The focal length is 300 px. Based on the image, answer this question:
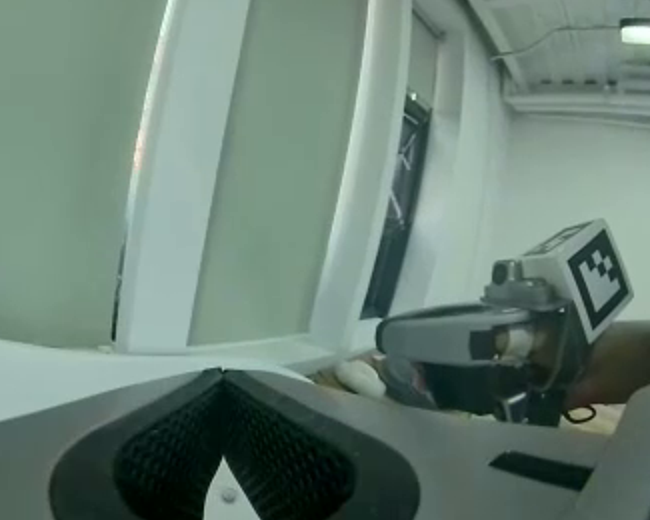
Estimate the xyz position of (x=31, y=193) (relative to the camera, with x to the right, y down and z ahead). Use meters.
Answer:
(-0.861, -0.192, 0.603)

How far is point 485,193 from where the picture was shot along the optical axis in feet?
9.685

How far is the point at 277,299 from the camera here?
1512 mm

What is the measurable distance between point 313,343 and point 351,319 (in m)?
0.246

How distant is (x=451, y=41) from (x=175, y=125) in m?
2.560

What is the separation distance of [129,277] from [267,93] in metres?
0.951

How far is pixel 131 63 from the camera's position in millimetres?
728

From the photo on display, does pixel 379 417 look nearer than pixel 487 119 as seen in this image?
Yes

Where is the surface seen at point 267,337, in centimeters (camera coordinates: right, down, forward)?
(-28.3, 40.1, 153.4)

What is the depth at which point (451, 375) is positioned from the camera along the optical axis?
0.717ft

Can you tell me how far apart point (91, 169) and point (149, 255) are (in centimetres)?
35.2

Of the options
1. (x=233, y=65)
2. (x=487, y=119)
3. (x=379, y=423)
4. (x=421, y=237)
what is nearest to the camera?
(x=379, y=423)

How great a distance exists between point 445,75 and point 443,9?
0.520 metres

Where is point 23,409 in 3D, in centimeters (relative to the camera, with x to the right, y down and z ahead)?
(-78.3, 45.9, 52.3)

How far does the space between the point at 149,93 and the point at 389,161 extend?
3.937 ft

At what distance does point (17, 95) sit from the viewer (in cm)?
48.9

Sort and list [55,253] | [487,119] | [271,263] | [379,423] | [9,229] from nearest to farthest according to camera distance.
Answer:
[379,423], [9,229], [55,253], [271,263], [487,119]

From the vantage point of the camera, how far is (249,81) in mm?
1096

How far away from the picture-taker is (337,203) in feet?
5.482

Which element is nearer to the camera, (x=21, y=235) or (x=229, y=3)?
(x=21, y=235)

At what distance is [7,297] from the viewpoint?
0.607 meters

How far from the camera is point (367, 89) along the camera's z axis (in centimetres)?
160.3
